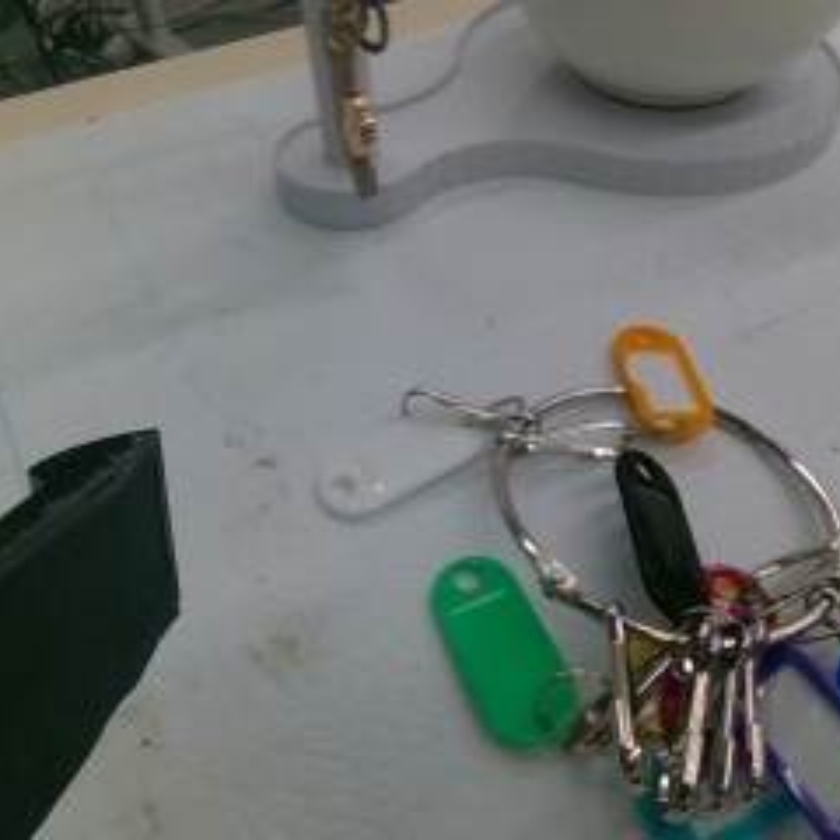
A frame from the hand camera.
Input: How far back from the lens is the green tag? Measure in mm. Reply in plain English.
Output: It's about 174 mm away.
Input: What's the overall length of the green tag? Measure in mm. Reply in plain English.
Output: around 48 mm
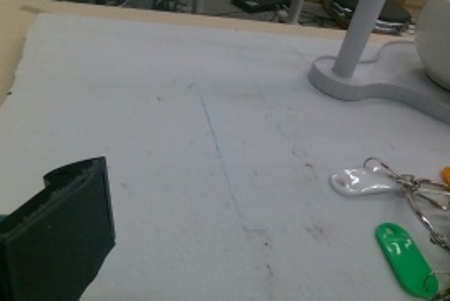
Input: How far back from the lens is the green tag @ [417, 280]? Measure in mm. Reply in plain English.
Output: It's about 193 mm away.
